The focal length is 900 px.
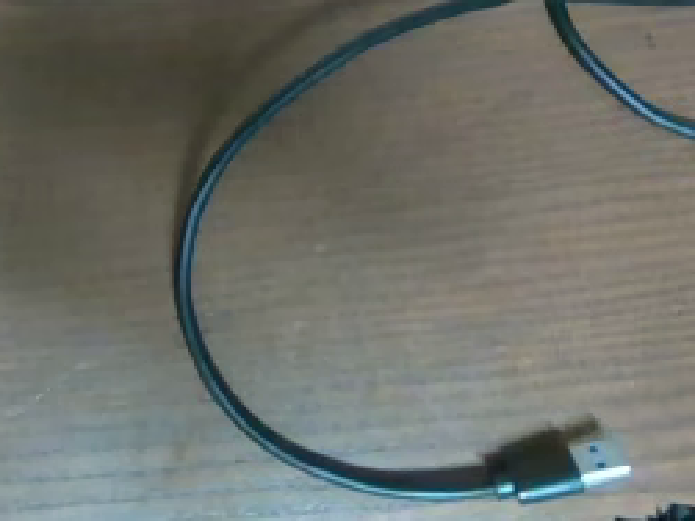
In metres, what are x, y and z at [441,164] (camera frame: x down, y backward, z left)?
(-0.028, -0.270, -0.026)

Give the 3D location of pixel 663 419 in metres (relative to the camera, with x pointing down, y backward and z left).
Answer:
(0.045, -0.273, -0.087)

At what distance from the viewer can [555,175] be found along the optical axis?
0.902 ft

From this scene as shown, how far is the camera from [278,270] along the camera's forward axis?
0.259 m

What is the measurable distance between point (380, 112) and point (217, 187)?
53 millimetres

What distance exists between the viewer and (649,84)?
11.12 inches

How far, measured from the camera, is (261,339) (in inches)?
10.08

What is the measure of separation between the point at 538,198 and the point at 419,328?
0.170ft

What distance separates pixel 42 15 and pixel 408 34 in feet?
0.356

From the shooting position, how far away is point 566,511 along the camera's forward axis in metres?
0.266

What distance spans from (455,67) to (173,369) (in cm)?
12.1

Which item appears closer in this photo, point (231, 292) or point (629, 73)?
point (231, 292)

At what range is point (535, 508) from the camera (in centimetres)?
26.4

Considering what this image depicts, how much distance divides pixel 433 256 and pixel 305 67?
0.066 meters

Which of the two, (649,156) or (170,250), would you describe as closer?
(170,250)

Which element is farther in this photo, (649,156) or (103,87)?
(649,156)

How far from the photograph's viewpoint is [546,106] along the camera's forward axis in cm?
27.7

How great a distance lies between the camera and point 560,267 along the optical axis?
0.894 ft

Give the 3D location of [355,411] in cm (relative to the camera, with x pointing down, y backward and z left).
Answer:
(4.2, -25.9, -0.1)

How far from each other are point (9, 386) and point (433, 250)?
0.127m

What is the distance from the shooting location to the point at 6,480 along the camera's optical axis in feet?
0.789
